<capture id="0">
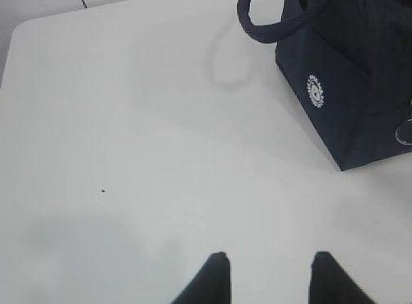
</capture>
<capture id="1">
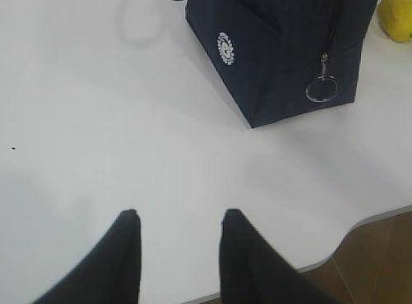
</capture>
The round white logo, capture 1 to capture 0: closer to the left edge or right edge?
right edge
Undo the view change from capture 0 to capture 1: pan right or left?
left
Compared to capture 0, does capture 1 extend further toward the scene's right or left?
right
